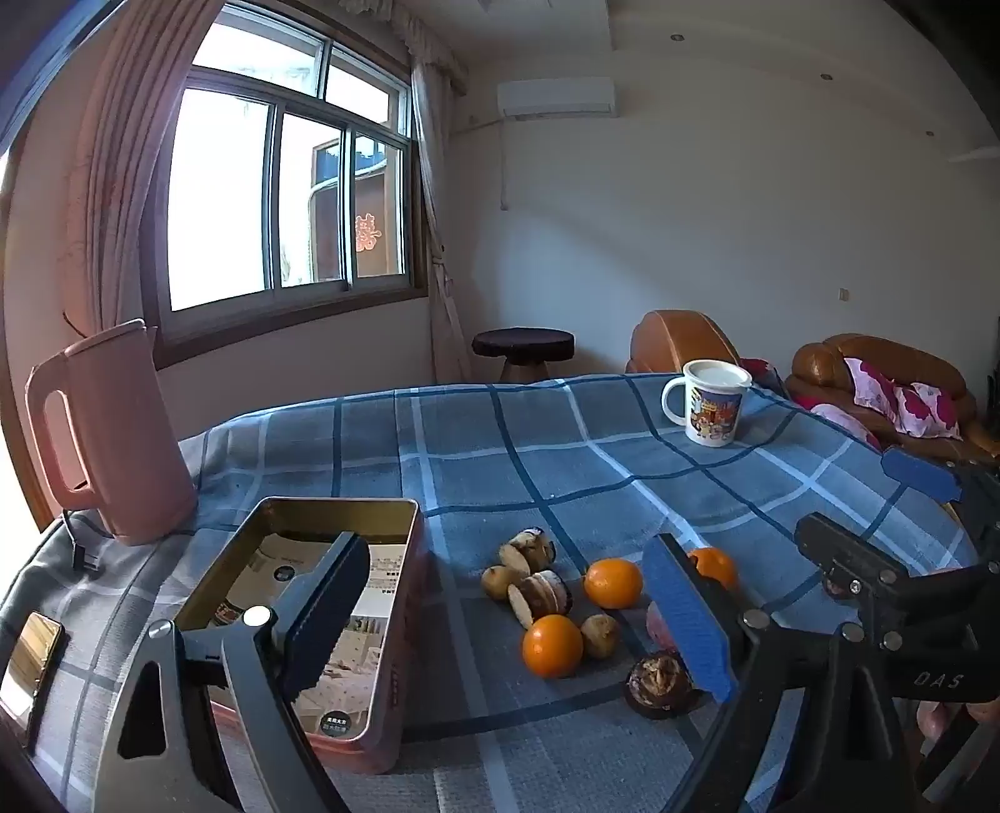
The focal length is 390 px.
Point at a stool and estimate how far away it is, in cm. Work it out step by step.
Position in the image: (525, 348)
Opposite edges: (479, 355), (573, 355)
Size in the image = 573 − 479 = 94 px
Real size ≈ 54.7 cm
Distance from the camera = focal length × real size ÷ size in the image = 390 × 54.7 ÷ 94 = 226.9 cm
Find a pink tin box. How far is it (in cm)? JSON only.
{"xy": [275, 540], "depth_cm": 29.2}
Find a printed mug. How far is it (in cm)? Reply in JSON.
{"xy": [713, 385], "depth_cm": 42.7}
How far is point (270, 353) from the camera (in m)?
1.235
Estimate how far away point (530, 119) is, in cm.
199.3
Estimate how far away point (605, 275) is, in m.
2.330
